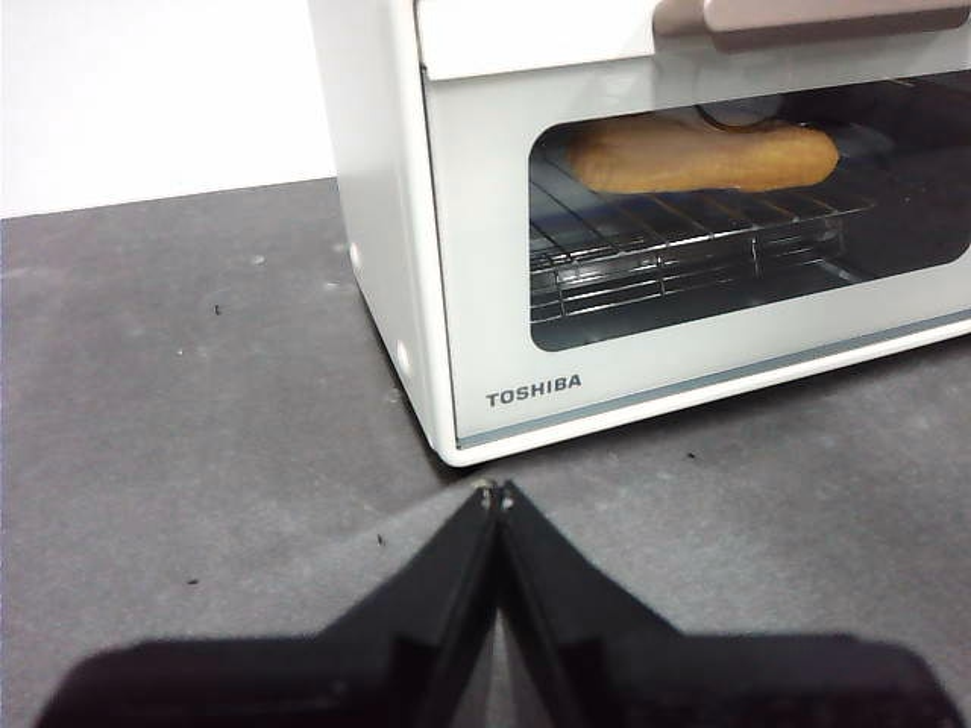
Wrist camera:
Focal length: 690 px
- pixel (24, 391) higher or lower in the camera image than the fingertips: higher
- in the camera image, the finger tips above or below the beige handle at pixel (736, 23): below
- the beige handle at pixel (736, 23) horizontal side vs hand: right
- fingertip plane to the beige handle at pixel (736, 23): 11.0 centimeters
